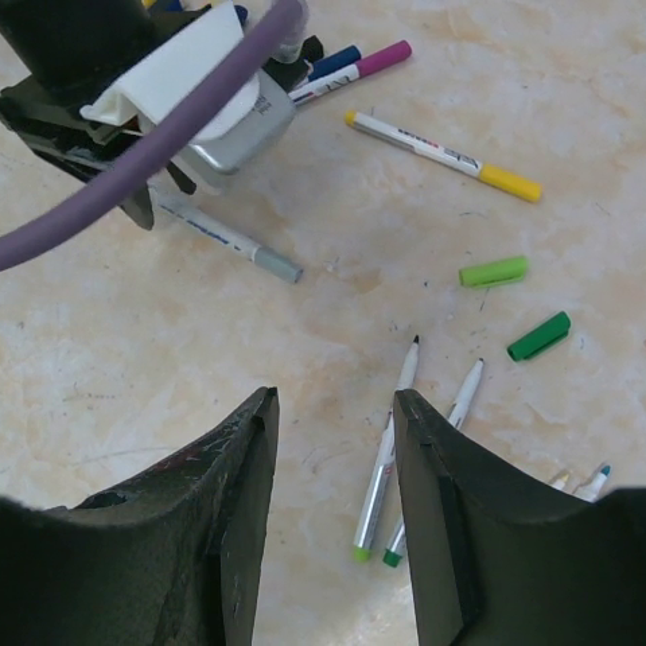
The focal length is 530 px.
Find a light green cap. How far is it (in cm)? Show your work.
Location: (508, 269)
Edge pixels: (461, 280), (527, 267)
Span in the image = sqrt((527 - 461)**2 + (280 - 267)**2) = 67 px
Actual span ~ 4.2 cm
Depth = focal length * actual span / span in the image = 530 * 4.2 / 67 = 33.2 cm
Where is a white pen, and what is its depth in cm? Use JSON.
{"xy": [368, 517], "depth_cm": 29.6}
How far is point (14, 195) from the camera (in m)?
0.360
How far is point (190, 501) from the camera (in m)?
0.073
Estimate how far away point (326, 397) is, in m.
0.322
